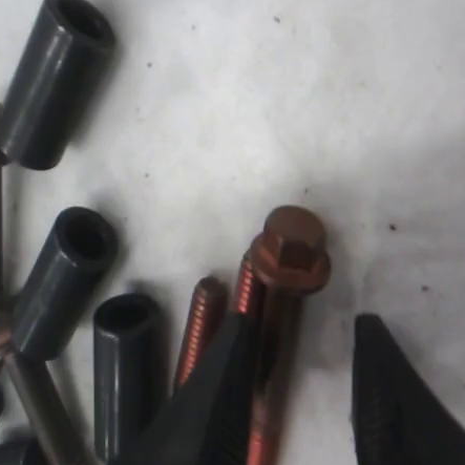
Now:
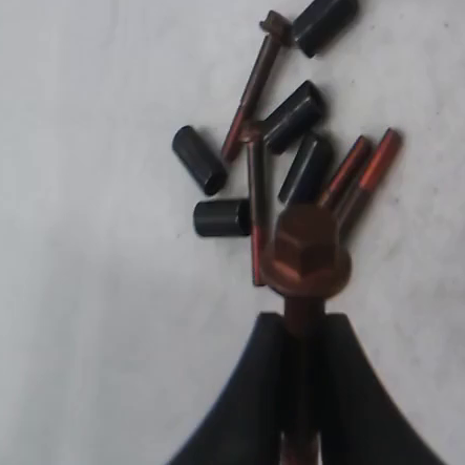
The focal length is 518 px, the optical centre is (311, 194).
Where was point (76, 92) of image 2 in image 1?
out of view
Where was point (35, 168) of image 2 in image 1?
out of view
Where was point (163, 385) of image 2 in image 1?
out of view
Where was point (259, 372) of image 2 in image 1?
on the gripper
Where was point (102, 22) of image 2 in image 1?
out of view
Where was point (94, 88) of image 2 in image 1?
out of view
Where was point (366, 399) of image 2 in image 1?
on the gripper
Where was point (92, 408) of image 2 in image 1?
out of view
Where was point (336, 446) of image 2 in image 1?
on the gripper
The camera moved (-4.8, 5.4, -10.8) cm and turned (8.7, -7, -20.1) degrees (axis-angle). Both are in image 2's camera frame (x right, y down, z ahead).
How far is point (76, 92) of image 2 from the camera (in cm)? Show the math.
In image 1: out of view, so can't triangulate
Estimated depth ≈ 32.4 cm
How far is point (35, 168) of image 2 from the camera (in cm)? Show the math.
In image 1: out of view, so can't triangulate
Estimated depth ≈ 34.4 cm
